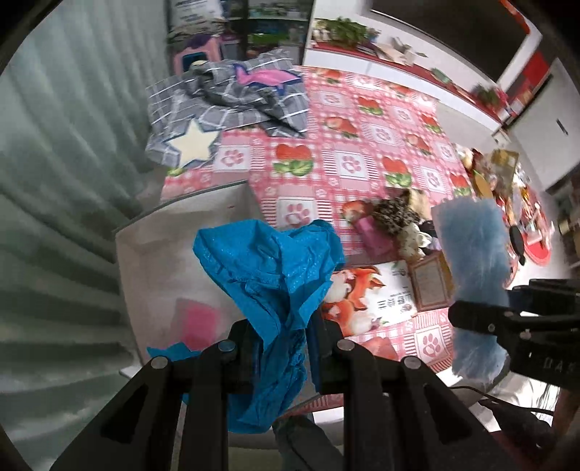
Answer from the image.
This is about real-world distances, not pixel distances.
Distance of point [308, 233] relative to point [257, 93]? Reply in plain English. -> Roughly 42.7 cm in a straight line.
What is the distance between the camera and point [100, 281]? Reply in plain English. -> The camera is 58.7 cm from point [100, 281].
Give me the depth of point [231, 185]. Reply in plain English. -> Its depth is about 28.0 cm.
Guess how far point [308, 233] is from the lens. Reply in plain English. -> Somewhere near 10.6 cm.
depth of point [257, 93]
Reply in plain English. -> About 38.6 cm from the camera.
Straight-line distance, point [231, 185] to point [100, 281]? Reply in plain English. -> The distance is about 68.9 cm.
